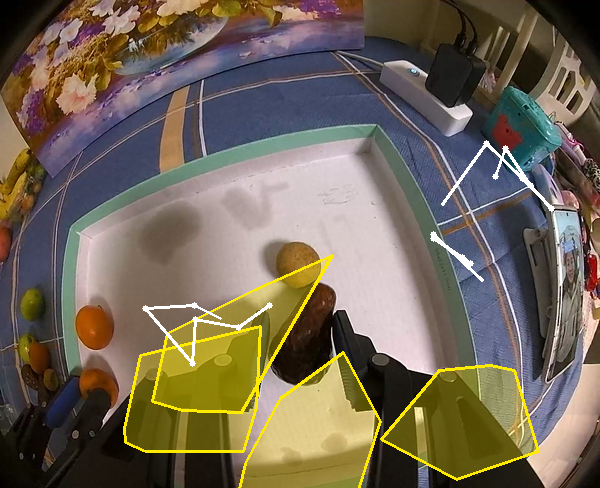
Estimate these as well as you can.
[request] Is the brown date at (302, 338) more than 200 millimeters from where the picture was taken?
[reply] No.
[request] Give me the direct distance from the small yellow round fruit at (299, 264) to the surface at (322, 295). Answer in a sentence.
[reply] The segment joining the small yellow round fruit at (299, 264) and the surface at (322, 295) has a length of 21 millimeters.
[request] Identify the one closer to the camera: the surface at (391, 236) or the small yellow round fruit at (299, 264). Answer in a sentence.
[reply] Depth-wise, of the surface at (391, 236) and the small yellow round fruit at (299, 264), the nearer is the small yellow round fruit at (299, 264).
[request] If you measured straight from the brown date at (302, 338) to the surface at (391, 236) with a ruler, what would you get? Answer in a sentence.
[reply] The 3D distance between the brown date at (302, 338) and the surface at (391, 236) comes to 93 millimeters.
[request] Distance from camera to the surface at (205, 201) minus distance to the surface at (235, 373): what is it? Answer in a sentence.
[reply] How much farther the surface at (205, 201) is than the surface at (235, 373) from the camera: 90 millimeters.
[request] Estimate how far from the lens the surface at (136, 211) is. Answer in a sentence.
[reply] The surface at (136, 211) lies at roughly 159 millimeters from the camera.
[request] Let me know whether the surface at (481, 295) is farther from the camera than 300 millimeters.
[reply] No.
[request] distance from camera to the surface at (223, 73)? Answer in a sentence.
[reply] The distance between the lens and the surface at (223, 73) is 227 millimeters.
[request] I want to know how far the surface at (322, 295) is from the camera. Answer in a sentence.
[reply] Measured from the camera, the surface at (322, 295) is 116 millimeters away.
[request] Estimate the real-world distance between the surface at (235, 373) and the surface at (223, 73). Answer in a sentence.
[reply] The straight-line distance between the surface at (235, 373) and the surface at (223, 73) is 341 millimeters.
